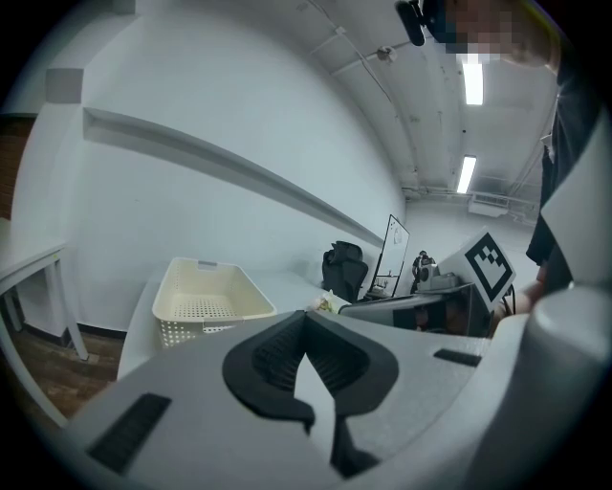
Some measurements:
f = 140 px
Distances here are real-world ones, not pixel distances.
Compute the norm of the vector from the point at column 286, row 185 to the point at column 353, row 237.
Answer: Approximately 1.43 metres.
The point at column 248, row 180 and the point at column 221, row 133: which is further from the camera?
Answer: The point at column 248, row 180.
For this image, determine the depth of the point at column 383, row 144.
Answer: Approximately 2.18 metres.
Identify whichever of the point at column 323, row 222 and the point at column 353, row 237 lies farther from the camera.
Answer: The point at column 353, row 237.
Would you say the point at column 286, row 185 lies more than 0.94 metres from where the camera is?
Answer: Yes.
